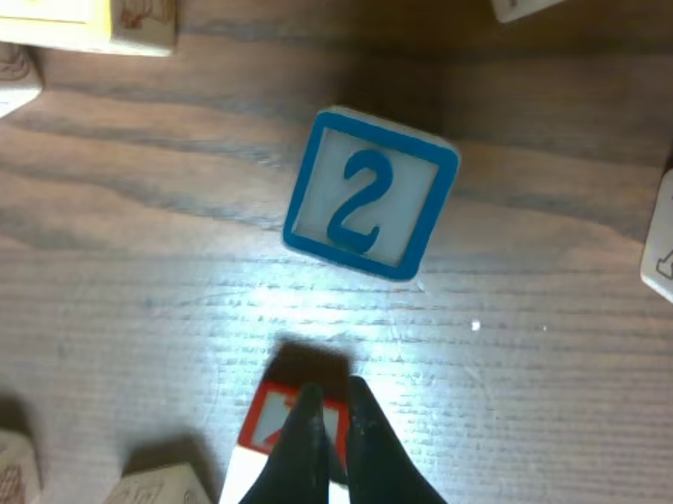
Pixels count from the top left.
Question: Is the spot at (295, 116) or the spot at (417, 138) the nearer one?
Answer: Pretty sure it's the spot at (417, 138).

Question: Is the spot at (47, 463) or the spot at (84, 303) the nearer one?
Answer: Pretty sure it's the spot at (84, 303).

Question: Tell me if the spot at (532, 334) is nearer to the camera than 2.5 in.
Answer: nope

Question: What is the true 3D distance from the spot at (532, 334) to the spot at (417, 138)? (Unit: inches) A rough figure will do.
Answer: Estimated: 3 in.

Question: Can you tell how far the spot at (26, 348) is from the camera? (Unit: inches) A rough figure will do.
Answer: Estimated at 6 in.

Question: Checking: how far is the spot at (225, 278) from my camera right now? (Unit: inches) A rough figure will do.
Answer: It's 5 in away.

